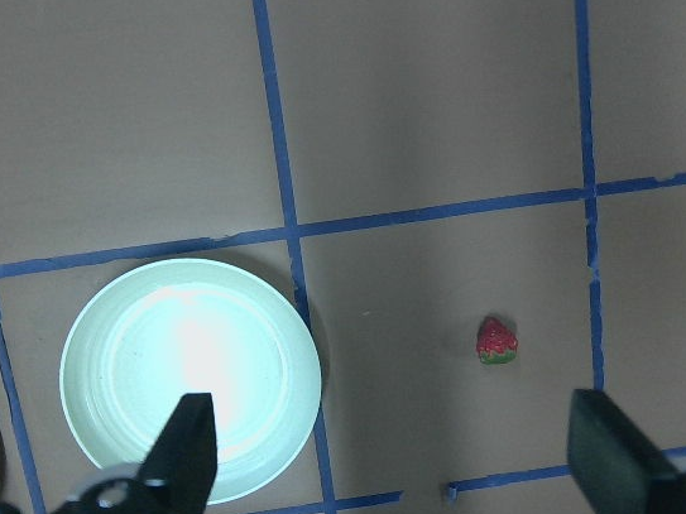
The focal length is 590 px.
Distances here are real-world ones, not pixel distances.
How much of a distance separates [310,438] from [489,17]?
0.364 m

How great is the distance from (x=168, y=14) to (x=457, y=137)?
23.4cm

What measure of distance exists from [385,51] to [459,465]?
1.133ft

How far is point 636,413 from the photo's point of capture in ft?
1.651

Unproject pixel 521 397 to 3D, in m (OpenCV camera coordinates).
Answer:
(0.150, 0.119, 0.495)

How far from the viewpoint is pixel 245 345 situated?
1.541 ft

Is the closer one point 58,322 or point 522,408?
point 58,322

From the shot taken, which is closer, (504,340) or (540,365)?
(504,340)

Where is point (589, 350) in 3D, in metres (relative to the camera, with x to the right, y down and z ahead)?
(0.207, 0.079, 0.492)

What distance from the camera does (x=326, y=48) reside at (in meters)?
0.444

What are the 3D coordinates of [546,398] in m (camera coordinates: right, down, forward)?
(0.172, 0.120, 0.497)

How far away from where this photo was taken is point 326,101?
45.0 cm

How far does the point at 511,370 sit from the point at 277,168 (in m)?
0.254

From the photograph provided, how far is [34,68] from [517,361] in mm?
439

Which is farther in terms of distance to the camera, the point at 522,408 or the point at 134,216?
the point at 522,408

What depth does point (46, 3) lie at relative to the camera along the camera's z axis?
1.411 ft

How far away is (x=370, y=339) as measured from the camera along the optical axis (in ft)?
1.579

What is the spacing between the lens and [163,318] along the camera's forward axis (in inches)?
18.24

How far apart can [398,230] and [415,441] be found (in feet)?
0.592

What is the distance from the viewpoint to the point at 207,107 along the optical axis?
447mm

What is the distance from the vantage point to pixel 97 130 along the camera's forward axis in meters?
0.446
